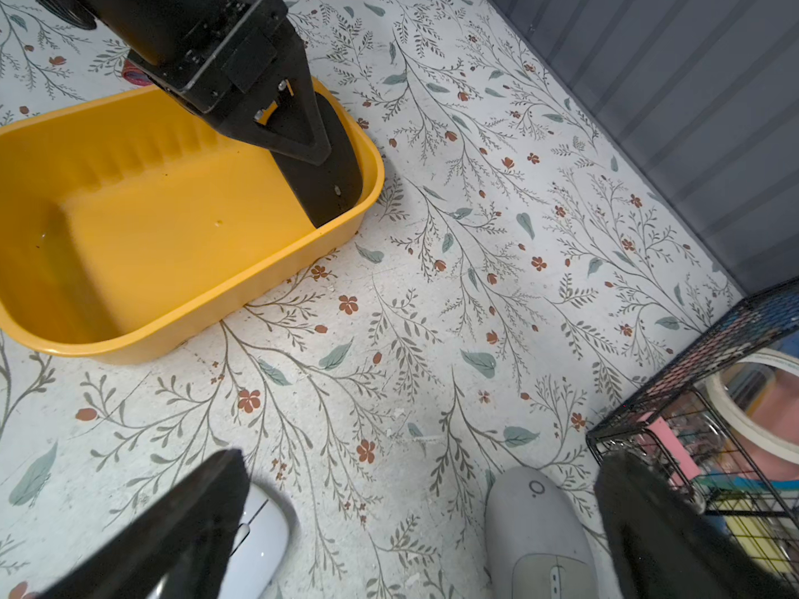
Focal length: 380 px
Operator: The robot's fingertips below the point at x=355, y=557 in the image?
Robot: No.
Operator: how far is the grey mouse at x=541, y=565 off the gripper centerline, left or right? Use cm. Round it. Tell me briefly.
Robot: Approximately 7 centimeters right.
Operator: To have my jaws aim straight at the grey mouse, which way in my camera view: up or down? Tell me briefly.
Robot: Needs to go down.
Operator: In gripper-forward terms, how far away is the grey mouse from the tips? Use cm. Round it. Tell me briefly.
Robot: That'd be 7 centimeters.
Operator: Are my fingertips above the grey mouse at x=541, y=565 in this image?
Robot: Yes.
